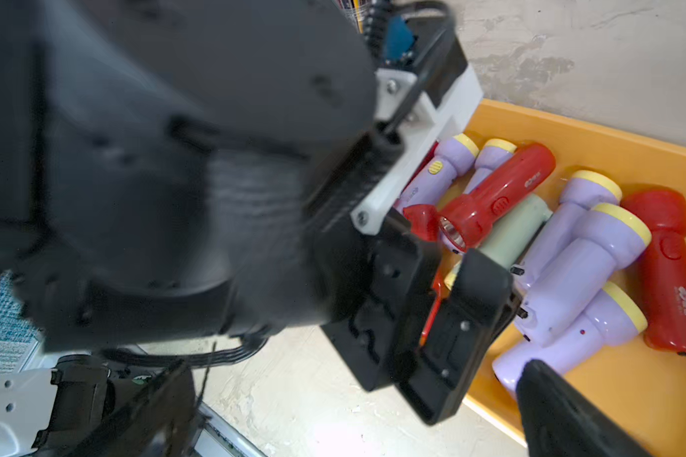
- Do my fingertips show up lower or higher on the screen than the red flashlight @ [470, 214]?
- lower
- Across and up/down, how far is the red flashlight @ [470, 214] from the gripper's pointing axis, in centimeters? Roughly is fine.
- right by 10 cm, down by 7 cm
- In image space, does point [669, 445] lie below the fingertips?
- yes
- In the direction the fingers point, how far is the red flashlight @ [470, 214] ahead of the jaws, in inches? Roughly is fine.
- approximately 8 in
